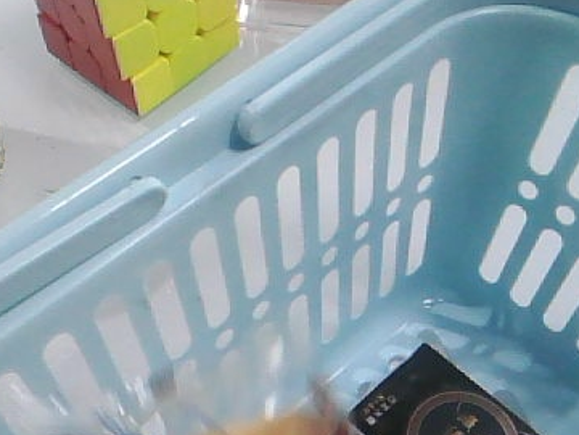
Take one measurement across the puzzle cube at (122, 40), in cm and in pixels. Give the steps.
Physical size ≈ 11.9 cm
Opposite edges: (45, 40), (237, 40)
Size in the image = 237 - 45 = 192 px
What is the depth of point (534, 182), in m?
0.331
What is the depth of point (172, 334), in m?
0.278
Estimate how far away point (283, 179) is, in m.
0.267
